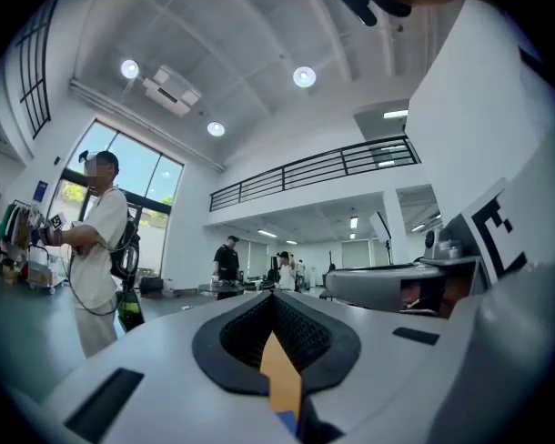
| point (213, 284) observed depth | 199.7 cm. |
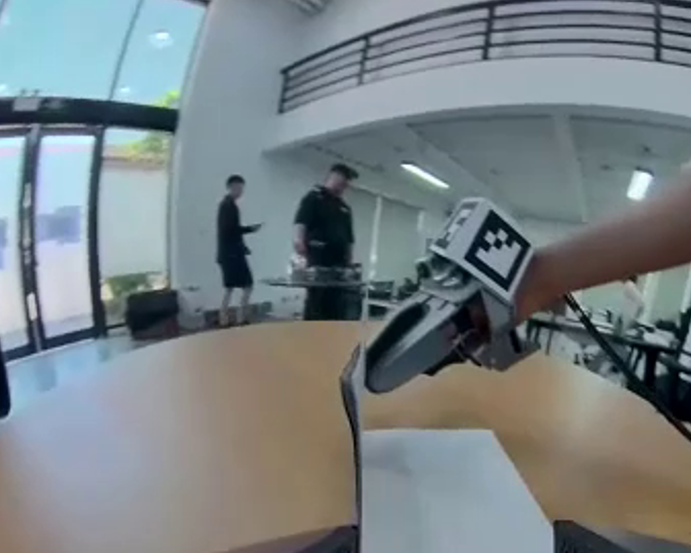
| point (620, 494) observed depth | 14.9 cm. |
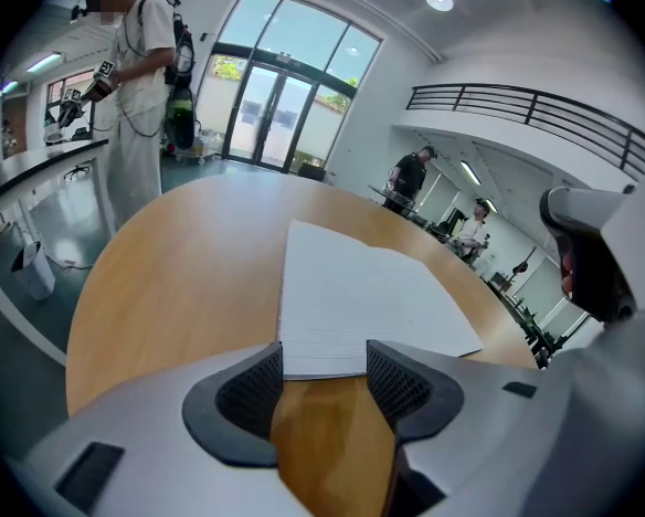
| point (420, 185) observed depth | 221.3 cm. |
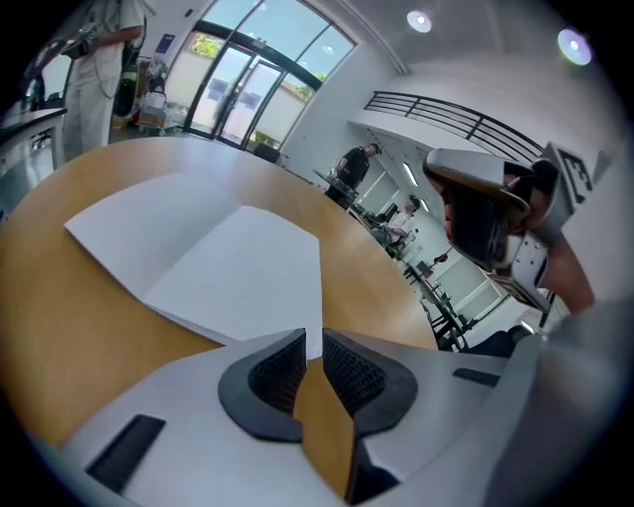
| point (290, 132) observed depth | 312.3 cm. |
